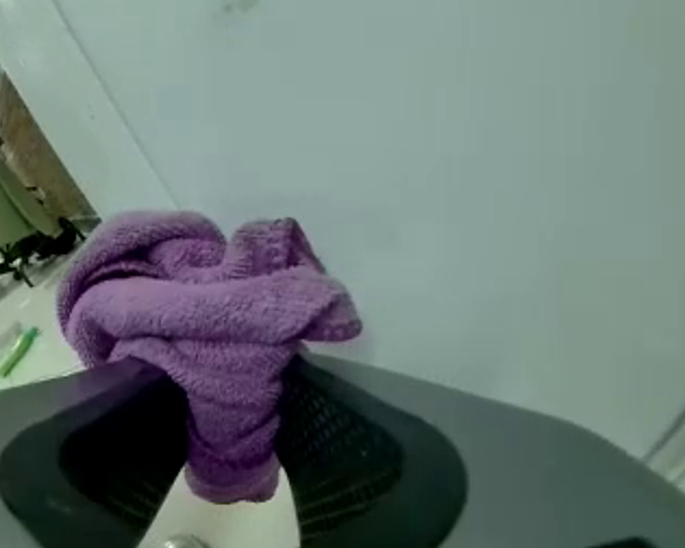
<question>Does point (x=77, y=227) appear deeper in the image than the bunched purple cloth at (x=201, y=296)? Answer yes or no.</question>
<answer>yes</answer>
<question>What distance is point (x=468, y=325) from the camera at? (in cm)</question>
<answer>It's 10.5 centimeters away.</answer>
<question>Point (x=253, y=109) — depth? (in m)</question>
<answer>That's 0.076 meters.</answer>
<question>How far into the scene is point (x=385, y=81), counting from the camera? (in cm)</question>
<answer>Looks like 6.0 centimeters.</answer>
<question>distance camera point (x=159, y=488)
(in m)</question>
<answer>The camera is 0.088 meters from point (x=159, y=488).</answer>
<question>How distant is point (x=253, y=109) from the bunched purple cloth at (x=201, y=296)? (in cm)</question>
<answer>~5.2 centimeters</answer>
